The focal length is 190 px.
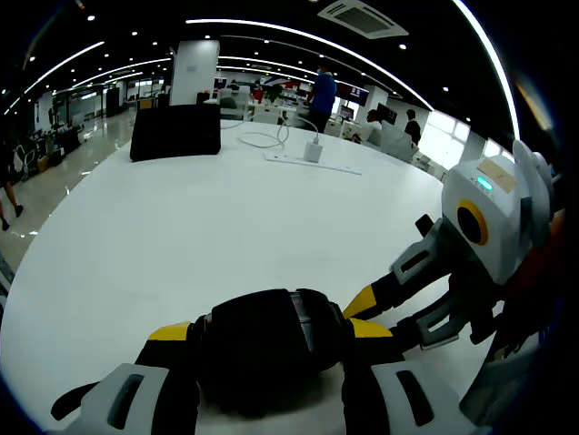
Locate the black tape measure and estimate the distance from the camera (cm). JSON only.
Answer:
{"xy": [266, 340], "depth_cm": 5.9}

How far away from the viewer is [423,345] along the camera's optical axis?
0.290 ft

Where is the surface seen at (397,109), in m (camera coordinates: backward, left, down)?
(-5.359, -3.912, -3.899)

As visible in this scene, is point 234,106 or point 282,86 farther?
point 282,86

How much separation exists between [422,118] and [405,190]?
6457mm

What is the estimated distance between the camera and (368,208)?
37.2 cm

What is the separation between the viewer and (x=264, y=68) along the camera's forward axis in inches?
199.33

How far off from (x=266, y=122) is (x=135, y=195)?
3184 mm

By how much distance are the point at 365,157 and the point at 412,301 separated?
2.511 ft

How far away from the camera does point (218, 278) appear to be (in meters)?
0.171

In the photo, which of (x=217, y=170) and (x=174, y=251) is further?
(x=217, y=170)

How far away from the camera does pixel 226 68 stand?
189.29 inches

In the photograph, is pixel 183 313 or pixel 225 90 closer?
pixel 183 313

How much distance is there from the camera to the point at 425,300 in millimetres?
200

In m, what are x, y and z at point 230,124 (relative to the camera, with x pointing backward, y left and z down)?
(-0.786, 0.263, -0.431)

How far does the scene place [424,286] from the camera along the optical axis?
0.122 metres

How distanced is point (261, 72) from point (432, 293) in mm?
7215

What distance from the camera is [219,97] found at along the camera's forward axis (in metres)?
2.422
